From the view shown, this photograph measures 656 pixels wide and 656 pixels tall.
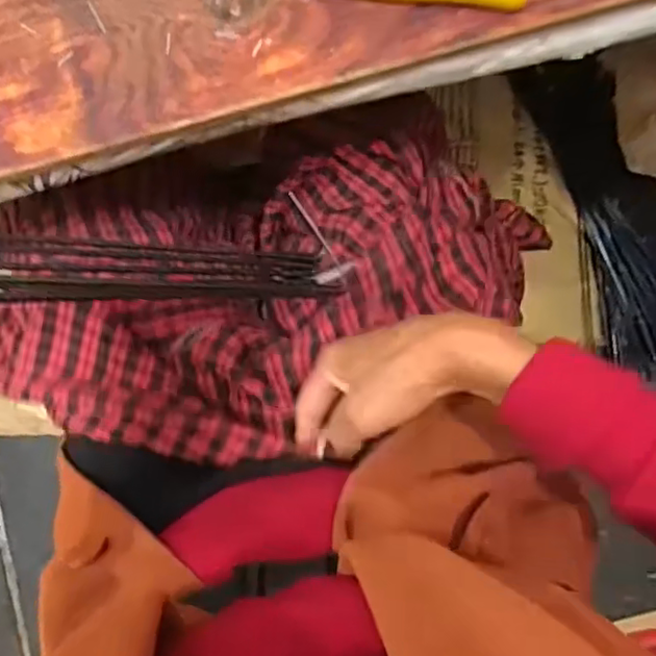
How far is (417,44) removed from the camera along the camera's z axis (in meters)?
0.34

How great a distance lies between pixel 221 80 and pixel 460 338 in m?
0.18

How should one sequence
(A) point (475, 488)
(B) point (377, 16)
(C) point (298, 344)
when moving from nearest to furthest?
(B) point (377, 16), (A) point (475, 488), (C) point (298, 344)

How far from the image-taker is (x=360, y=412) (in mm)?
375

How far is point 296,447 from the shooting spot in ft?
1.45

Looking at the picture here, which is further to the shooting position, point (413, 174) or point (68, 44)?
point (413, 174)

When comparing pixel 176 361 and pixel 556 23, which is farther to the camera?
pixel 176 361

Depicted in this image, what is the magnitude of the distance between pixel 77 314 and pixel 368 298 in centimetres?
21.1

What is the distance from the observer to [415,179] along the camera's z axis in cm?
52.8

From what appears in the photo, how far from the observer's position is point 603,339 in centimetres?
106.4

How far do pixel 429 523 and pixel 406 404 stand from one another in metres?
0.07

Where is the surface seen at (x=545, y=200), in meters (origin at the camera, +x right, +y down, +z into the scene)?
(0.337, -0.198, 1.080)

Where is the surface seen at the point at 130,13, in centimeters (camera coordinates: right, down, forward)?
(-10.5, -16.7, 35.0)

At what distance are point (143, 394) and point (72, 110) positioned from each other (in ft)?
0.65

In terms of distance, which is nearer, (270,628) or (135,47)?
(270,628)

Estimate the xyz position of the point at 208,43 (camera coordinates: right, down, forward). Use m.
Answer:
(-0.063, -0.149, 0.349)

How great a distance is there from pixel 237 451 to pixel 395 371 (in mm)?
136

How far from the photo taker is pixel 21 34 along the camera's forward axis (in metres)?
0.36

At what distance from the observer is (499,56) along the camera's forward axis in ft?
1.19

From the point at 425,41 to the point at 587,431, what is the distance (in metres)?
0.21

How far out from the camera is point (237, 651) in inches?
9.82

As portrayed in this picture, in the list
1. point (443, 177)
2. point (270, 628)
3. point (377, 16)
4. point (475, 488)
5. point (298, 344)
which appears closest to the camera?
point (270, 628)

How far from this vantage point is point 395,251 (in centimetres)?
49.0
